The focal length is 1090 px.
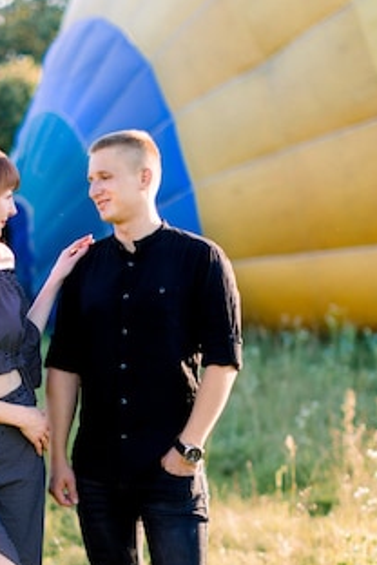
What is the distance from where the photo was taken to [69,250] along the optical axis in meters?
2.81

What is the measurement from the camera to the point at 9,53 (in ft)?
116

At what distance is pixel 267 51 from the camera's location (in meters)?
5.79

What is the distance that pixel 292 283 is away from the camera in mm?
6020

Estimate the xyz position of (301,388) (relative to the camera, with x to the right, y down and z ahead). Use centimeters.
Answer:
(59, 55, 569)

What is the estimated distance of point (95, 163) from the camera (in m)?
2.66

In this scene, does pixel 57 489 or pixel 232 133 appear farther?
pixel 232 133

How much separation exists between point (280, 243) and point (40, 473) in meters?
3.40

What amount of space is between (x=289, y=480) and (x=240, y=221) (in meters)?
1.61

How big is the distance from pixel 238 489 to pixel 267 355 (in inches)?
64.0

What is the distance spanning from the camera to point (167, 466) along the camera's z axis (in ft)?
8.50

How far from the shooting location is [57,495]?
281 centimetres

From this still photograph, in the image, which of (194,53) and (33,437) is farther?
(194,53)

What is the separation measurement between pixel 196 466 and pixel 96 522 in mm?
315

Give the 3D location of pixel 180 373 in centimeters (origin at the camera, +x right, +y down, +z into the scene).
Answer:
(-2, 23, 269)

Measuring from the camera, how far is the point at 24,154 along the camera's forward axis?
21.4 feet

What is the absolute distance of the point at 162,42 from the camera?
6032mm

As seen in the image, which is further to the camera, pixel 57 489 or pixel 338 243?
pixel 338 243

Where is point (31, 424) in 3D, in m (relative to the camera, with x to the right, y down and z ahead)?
(-0.38, 0.34, 2.60)

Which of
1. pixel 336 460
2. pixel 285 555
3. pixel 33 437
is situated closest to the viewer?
pixel 33 437

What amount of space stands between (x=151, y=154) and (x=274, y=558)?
1777 mm

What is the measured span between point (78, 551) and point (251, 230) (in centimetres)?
233

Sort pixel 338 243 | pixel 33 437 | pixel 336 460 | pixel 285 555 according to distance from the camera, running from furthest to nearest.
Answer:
pixel 338 243 → pixel 336 460 → pixel 285 555 → pixel 33 437
